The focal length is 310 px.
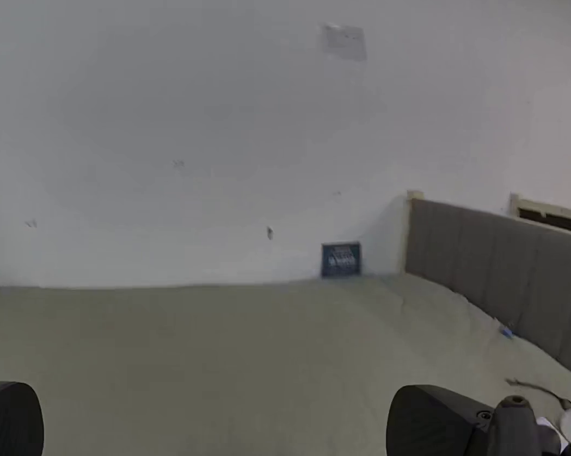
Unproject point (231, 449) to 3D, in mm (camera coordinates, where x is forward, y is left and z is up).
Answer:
(397, 67, -346)

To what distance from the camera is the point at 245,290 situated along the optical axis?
1.072 meters

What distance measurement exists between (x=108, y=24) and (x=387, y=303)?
1428 millimetres

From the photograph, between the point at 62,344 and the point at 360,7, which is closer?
the point at 62,344

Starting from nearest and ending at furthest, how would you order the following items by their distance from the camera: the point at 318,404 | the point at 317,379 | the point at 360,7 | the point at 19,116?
the point at 318,404 < the point at 317,379 < the point at 19,116 < the point at 360,7

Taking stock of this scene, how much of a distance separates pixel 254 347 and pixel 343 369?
216 mm

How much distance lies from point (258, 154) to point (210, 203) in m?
0.256

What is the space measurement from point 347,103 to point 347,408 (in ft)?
3.529

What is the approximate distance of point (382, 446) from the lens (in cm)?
41.1

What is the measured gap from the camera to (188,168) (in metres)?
1.081

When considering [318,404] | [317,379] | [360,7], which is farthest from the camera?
[360,7]

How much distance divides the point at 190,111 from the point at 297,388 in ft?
3.157

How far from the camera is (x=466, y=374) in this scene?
1.850 feet

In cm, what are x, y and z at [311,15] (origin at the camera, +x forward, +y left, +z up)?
(108.5, -14.8, 86.3)

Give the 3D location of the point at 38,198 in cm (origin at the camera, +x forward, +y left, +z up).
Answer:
(94.4, 95.7, 12.7)

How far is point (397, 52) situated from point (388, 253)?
88.6cm

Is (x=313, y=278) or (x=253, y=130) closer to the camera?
(x=253, y=130)

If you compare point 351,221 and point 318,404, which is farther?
point 351,221

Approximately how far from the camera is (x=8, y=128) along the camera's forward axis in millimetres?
855

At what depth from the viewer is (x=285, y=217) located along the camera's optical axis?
3.951 feet

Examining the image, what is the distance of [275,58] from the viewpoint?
3.561ft

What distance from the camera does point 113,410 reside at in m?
0.429

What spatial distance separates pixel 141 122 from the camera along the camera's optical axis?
1.007 meters
